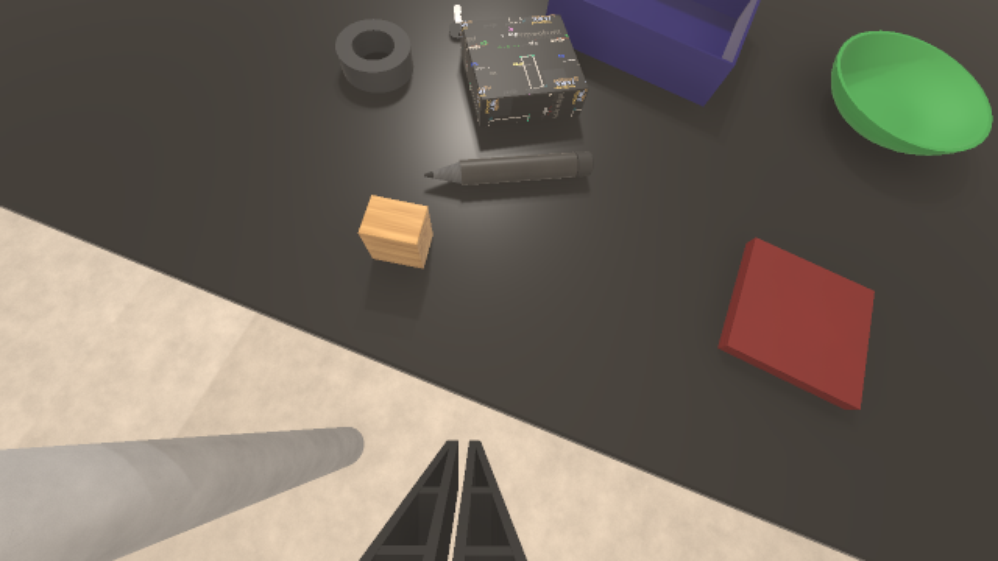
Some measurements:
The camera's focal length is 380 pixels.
<question>What tool-frame translation puts the tip on the tray at (657, 49)? Answer in a sentence.</question>
<answer>Head 139 millimetres to the right, 227 millimetres up and 198 millimetres forward.</answer>
<question>Determine if the end effector, advanced 310 millimetres along its pointing direction, would still be short of the roll of tape at (373, 42).</question>
<answer>no</answer>
<question>To aim straight at the marker at (516, 169), how far up or down in the gripper's own frame should the gripper travel? Answer in a sentence.</question>
<answer>You need 125 millimetres up.</answer>
<question>Give me the in-plane correction for aiming the gripper at the key at (456, 24). Answer in a sentence.</question>
<answer>I'd say 24 millimetres to the left and 262 millimetres up.</answer>
